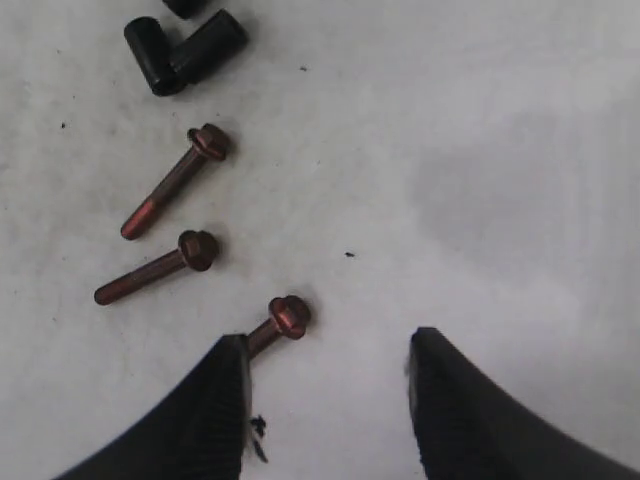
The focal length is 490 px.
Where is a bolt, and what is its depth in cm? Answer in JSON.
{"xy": [210, 142], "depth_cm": 21.4}
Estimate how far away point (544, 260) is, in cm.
18.0
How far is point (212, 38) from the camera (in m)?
0.211
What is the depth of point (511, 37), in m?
0.184
